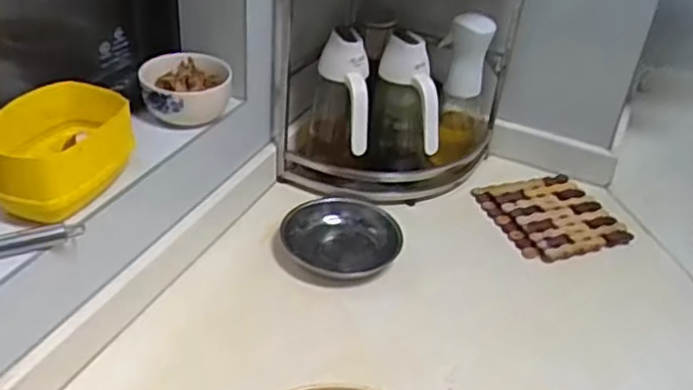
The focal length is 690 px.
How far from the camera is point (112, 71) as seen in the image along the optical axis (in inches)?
32.45

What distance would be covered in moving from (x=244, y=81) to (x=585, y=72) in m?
0.517

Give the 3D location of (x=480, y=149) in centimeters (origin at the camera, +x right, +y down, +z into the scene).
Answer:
(19.0, -6.5, 98.4)

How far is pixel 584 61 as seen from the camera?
103.6 centimetres

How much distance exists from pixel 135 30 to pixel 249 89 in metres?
0.159

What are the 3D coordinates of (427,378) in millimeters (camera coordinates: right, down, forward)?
(81, 184, 698)

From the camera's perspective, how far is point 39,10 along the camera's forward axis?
3.875 feet

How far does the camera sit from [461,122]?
961 millimetres

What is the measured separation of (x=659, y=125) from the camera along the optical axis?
123.6cm

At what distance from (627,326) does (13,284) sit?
2.011 feet

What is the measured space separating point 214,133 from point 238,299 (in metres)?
0.199

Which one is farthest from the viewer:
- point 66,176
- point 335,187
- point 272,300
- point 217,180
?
point 335,187

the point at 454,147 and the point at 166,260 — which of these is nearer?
the point at 166,260

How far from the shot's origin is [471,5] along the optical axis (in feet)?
3.329

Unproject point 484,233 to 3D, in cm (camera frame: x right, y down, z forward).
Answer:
(17.8, 5.0, 89.4)

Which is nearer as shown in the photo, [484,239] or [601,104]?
[484,239]

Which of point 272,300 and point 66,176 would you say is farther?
point 272,300

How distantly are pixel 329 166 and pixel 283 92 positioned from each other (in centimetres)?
12.2

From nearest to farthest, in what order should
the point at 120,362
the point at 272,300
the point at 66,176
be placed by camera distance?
the point at 66,176 → the point at 120,362 → the point at 272,300

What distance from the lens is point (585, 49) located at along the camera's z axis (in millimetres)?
1032

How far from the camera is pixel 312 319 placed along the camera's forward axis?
74.6 cm

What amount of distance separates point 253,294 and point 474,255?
0.277 metres

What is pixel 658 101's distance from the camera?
49.06 inches
